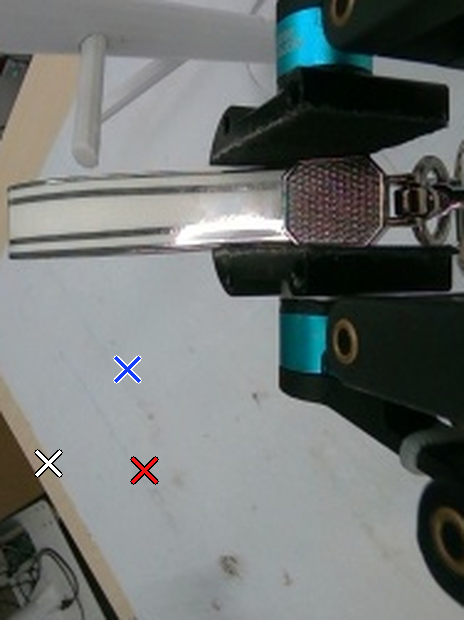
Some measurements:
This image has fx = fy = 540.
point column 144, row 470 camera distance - 18.2 inches
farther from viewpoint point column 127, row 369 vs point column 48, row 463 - Point column 48, row 463
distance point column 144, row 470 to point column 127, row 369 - 3.6 inches
